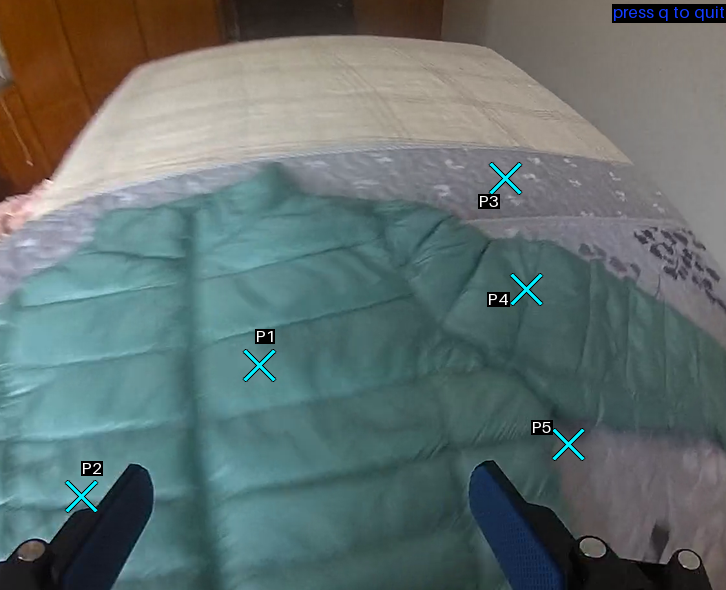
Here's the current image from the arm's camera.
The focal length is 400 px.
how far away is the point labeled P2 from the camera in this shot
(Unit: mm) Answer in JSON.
{"estimate_mm": 169}
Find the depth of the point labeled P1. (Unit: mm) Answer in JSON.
{"estimate_mm": 244}
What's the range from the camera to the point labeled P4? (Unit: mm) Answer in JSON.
{"estimate_mm": 286}
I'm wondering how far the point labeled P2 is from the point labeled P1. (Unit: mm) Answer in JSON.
{"estimate_mm": 145}
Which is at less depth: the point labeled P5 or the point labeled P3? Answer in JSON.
{"estimate": "point labeled P5"}
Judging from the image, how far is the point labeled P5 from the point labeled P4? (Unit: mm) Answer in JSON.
{"estimate_mm": 118}
